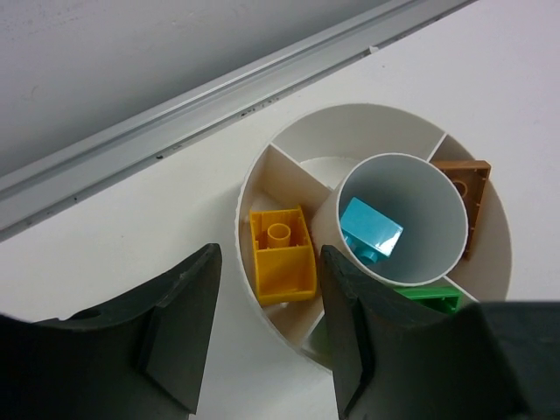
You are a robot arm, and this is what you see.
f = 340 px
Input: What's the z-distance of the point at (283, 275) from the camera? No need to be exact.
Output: 18 cm.
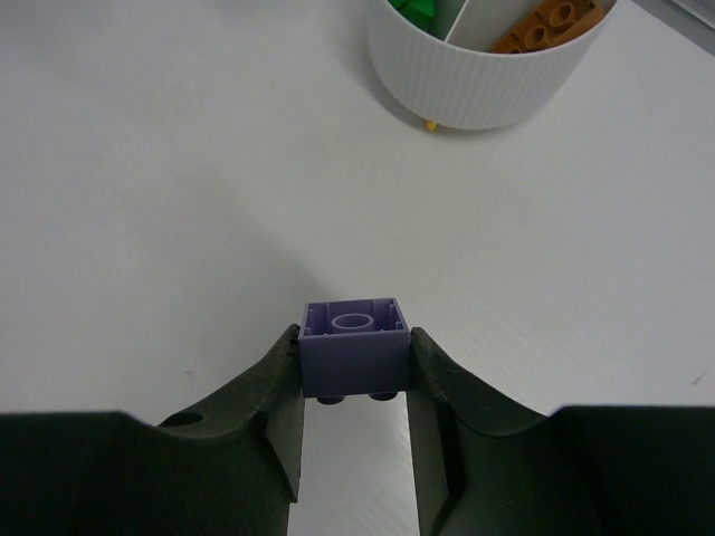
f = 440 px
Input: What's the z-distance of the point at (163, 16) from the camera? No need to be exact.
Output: 35 cm.
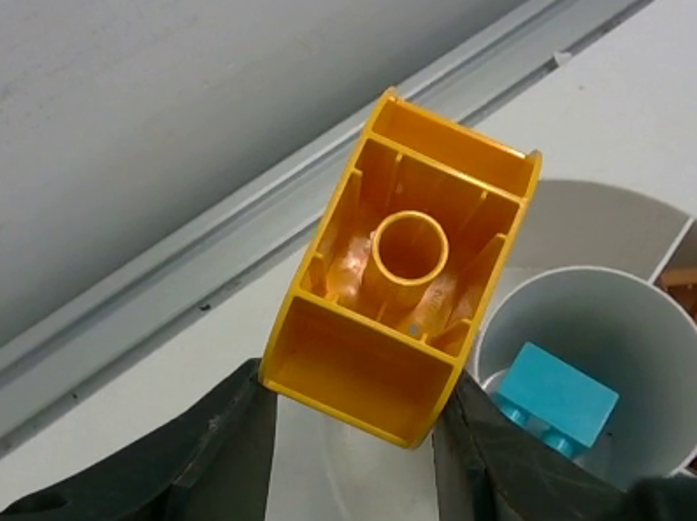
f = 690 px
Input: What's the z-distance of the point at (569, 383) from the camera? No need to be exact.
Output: 20 cm.
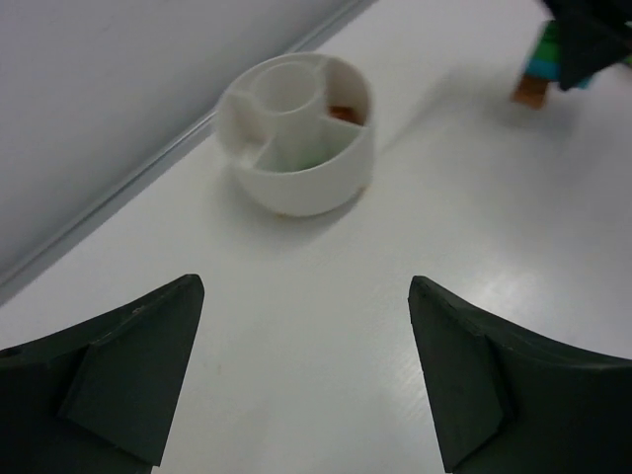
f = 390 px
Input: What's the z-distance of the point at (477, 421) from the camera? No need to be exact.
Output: 9 cm.
